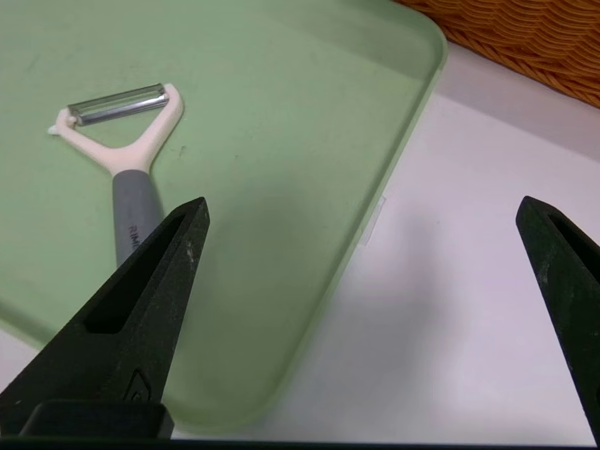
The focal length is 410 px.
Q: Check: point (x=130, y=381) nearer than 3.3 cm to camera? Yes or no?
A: No
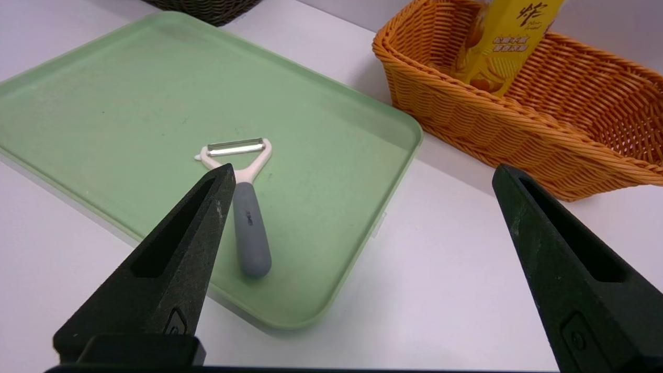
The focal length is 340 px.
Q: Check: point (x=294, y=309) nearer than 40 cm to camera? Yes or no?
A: Yes
